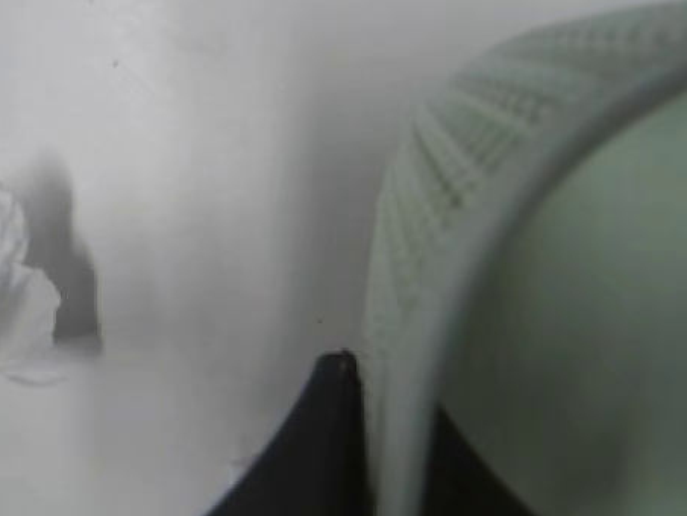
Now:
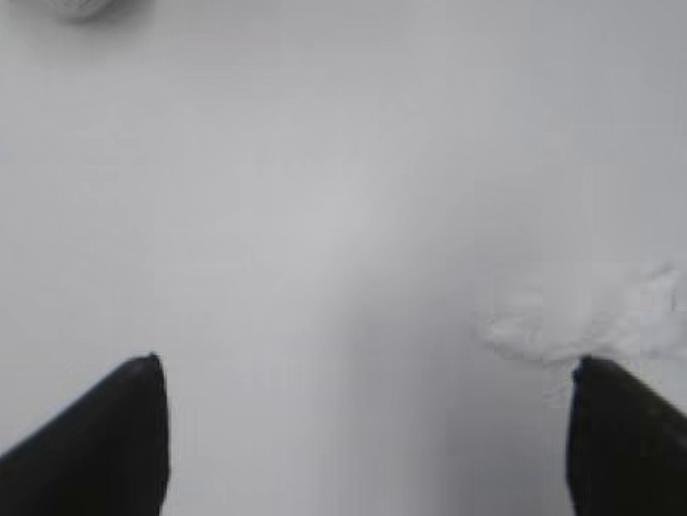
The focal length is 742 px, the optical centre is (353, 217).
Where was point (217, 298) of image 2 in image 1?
out of view
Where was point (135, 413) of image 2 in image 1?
on the gripper
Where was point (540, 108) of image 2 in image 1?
out of view
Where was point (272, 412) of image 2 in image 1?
out of view
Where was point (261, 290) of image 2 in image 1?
out of view
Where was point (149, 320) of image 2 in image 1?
out of view
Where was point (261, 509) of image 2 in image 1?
out of view
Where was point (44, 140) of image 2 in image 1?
out of view
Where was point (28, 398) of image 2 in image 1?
out of view
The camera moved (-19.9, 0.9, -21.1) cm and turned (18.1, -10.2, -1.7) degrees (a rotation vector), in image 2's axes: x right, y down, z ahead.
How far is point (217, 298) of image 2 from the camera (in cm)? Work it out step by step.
Match in image 1: out of view, so can't triangulate
Depth ≈ 38.6 cm
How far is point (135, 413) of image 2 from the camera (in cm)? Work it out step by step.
Match in image 1: it moves with the camera, so can't triangulate
Depth ≈ 10.4 cm
